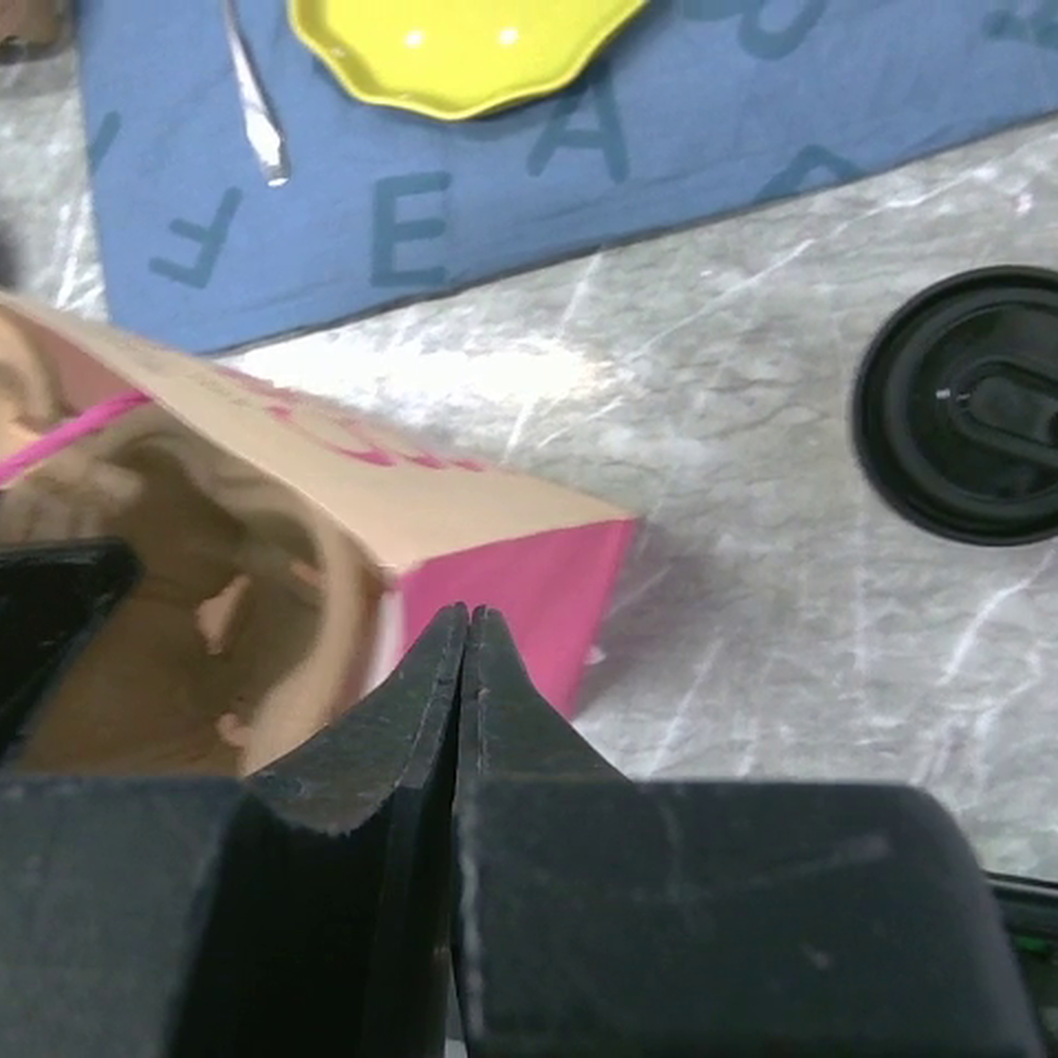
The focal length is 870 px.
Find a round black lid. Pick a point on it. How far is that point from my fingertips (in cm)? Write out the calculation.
Where the fingertips would meet: at (468, 632), depth ~ 14.9 cm
Round black lid: at (1003, 391), depth ~ 26.7 cm
Ahead = object depth - fingertip depth = 26.7 - 14.9 = 11.8 cm
Right of the fingertips ~ 16.2 cm
Down from the fingertips ~ -6.0 cm
Distance = sqrt(ahead**2 + right**2 + down**2) = sqrt(11.8**2 + 16.2**2 + (-6.0)**2) = 20.9 cm
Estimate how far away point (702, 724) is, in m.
0.394
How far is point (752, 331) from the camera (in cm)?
38.4
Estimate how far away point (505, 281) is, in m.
0.416
